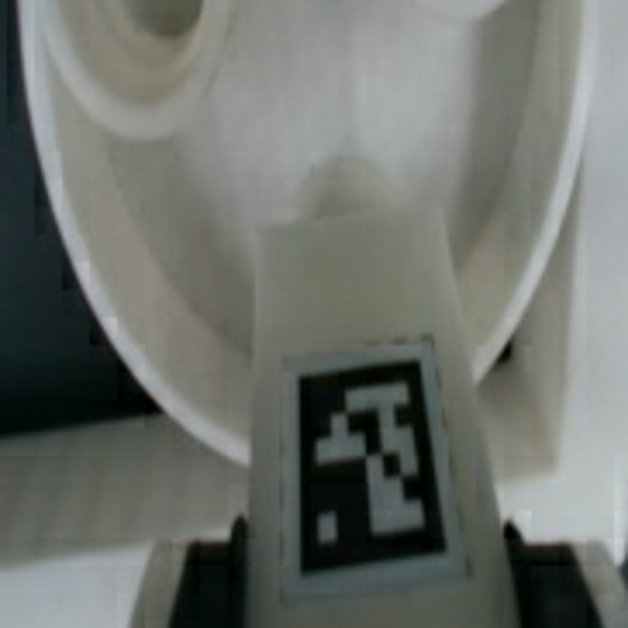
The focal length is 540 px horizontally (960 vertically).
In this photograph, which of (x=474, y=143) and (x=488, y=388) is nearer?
(x=474, y=143)

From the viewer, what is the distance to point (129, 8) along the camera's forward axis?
116 millimetres

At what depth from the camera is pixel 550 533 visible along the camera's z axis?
131 millimetres

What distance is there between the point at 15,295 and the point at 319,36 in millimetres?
85

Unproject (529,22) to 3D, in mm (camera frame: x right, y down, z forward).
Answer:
(46, -35, 113)

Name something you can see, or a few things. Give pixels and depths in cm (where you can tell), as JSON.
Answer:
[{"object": "chunky block leg", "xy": [374, 422]}, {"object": "seat", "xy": [160, 232], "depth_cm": 13.0}]

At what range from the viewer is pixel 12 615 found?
0.423 ft

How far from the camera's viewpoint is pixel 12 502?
0.137 m

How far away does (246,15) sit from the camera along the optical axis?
0.389ft

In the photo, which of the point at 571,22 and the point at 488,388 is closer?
the point at 571,22

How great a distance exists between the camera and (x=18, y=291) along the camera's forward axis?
141mm

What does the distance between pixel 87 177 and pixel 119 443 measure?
0.045m

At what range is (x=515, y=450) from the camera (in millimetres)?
132

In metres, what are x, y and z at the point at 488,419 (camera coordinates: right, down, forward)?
(0.045, 0.015, 0.139)

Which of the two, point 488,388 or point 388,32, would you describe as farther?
point 488,388

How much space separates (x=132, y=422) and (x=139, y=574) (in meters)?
0.029

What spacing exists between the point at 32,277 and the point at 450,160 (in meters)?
0.104

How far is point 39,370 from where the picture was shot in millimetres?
147
